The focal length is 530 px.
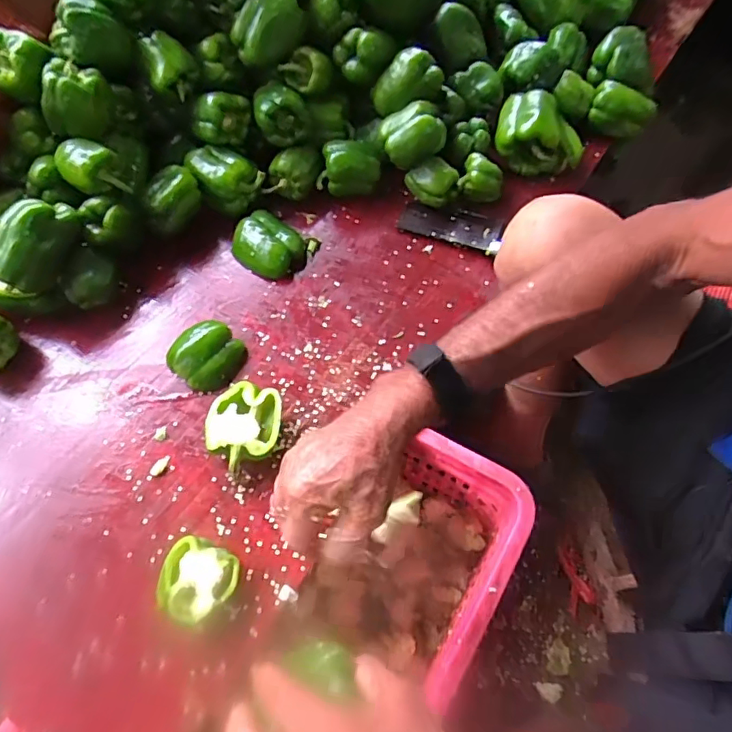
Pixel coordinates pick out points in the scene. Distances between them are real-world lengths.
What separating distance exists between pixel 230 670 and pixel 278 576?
8.6 centimetres

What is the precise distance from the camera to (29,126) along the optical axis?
2.055 ft

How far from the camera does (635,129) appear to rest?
2.591ft

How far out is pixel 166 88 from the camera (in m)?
0.647

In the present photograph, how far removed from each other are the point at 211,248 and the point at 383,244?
22.7 centimetres

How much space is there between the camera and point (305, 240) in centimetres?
68.9

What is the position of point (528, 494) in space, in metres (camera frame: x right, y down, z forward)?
(0.168, 0.133, 0.551)

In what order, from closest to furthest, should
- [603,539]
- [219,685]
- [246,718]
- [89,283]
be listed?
[246,718] → [219,685] → [89,283] → [603,539]

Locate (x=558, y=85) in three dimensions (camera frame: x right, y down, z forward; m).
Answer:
(0.284, -0.413, 0.782)

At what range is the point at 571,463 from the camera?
30.11 inches

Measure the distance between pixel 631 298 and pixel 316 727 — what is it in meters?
0.342

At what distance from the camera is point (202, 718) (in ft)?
1.494

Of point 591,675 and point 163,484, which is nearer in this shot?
point 163,484

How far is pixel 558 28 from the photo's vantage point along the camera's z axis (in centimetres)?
85.9

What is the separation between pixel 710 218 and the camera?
327mm

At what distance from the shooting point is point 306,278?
0.671m

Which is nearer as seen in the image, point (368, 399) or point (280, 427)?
point (368, 399)

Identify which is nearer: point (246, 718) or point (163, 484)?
point (246, 718)

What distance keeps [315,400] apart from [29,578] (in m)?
0.320

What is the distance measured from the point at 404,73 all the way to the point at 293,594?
24.75 inches

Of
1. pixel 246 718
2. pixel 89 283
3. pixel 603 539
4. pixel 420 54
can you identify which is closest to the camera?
pixel 246 718

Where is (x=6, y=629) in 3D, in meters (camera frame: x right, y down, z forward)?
(-0.324, 0.237, 0.478)

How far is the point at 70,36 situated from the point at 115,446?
457 mm
